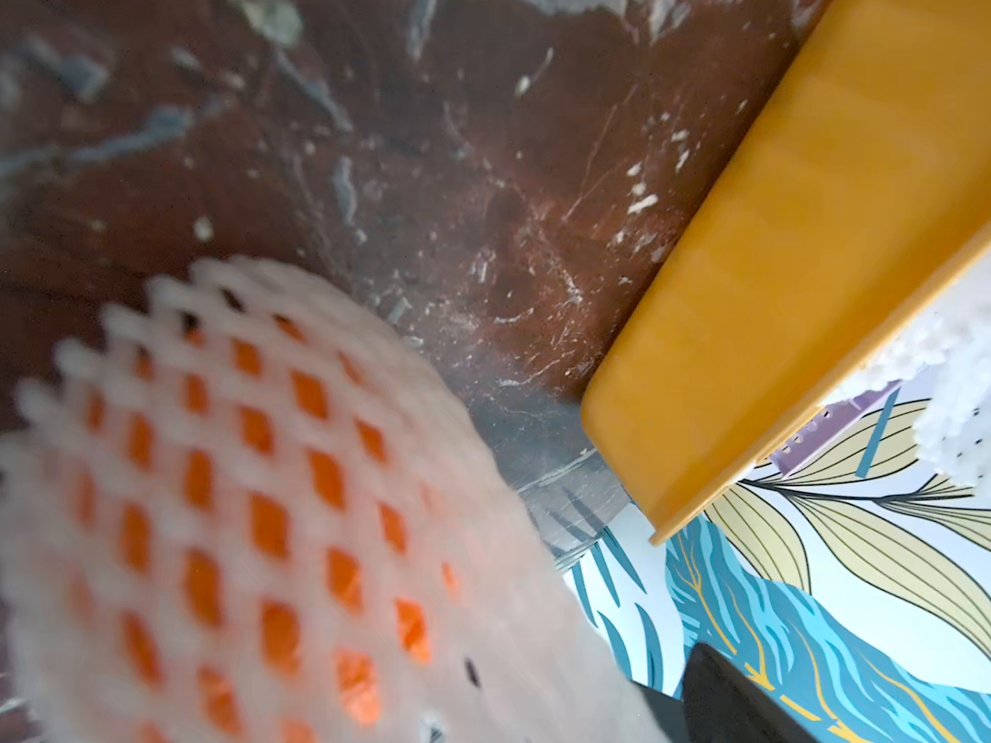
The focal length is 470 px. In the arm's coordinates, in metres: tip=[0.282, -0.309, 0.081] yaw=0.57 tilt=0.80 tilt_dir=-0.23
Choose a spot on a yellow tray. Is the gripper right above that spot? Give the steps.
Yellow tray: at (955, 91)
Where the gripper would land: (322, 433)
Offset right in the picture: about 0.142 m
Offset up in the picture: about 0.055 m
Picture right, in the arm's axes = (cos(yaw), sin(yaw)) = (cos(0.57), sin(0.57)) = (0.842, 0.540)
Picture up, in the arm's axes = (-sin(yaw), cos(yaw)) = (-0.540, 0.842)
Move = offset right * picture right + offset up * picture up = 0.142 * (0.842, 0.540) + 0.055 * (-0.540, 0.842) = (0.090, 0.123) m
New position = tip + move = (0.282, -0.309) + (0.090, 0.123) = (0.372, -0.186) m
Length of the move = sqrt(0.090^2 + 0.123^2) = 0.152 m
Lined up (within 0.02 m)? 0.152 >= 0.02, so no
